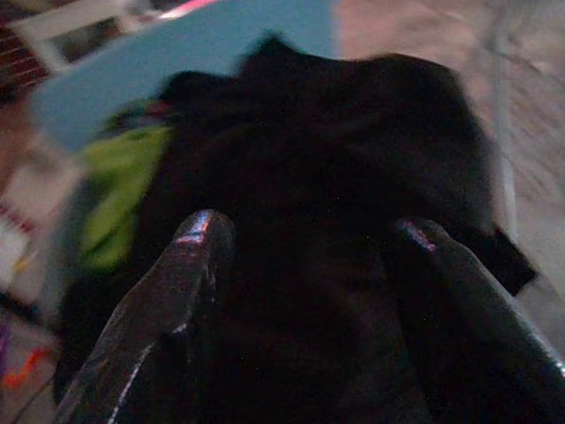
Distance of the spot at pixel [147, 286] from the lens? 2.5 inches
how far apart the spot at pixel [470, 281] and the spot at pixel [395, 261] 1.1 inches
camera to the spot at pixel [115, 130] distance pls 12.8 inches
Estimate how far from the lens the spot at pixel [105, 188] is. 11.6 inches
